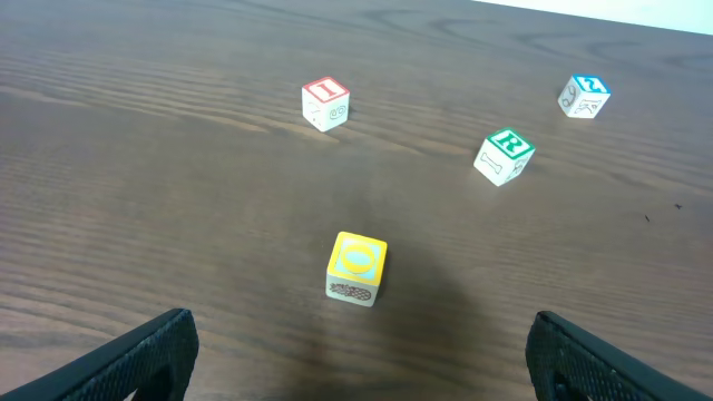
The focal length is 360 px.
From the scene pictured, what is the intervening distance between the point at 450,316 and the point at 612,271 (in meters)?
0.129

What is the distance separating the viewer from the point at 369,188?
278 mm

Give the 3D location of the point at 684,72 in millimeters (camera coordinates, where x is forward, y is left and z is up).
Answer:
(451, -409, 161)

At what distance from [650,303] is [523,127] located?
0.180 meters

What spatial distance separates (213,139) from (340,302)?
17.3 cm

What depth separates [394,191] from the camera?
0.916 feet

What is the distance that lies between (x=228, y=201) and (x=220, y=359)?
0.356ft

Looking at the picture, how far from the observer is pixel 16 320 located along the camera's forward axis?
0.638 feet

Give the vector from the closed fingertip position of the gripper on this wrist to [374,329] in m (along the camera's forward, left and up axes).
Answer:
(0.116, -0.010, -0.041)

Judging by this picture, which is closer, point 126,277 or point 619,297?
point 126,277

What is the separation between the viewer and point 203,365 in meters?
0.190

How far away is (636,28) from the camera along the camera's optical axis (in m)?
0.524

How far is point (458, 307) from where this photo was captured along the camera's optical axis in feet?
0.735

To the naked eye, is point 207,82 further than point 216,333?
Yes

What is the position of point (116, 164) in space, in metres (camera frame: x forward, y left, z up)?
(0.269, 0.183, 0.028)

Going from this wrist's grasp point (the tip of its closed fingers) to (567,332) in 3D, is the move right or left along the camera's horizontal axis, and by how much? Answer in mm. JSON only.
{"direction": "right", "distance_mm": 47}

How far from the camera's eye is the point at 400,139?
0.318 m

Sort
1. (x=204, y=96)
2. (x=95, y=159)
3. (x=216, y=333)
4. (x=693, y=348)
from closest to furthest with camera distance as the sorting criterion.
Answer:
(x=216, y=333) → (x=693, y=348) → (x=95, y=159) → (x=204, y=96)

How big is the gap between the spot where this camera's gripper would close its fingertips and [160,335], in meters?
0.046

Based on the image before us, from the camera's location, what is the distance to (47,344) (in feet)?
0.619

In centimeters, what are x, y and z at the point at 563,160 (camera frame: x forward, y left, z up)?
(32.2, -18.2, 3.6)

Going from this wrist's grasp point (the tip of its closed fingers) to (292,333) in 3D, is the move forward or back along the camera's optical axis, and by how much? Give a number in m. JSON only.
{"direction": "forward", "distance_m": 0.110}

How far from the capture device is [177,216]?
246mm

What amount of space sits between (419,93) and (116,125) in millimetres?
274

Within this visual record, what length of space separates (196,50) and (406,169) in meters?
0.259

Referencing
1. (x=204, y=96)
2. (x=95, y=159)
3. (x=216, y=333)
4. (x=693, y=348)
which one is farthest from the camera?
(x=204, y=96)

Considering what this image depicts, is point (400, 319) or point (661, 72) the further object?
point (661, 72)
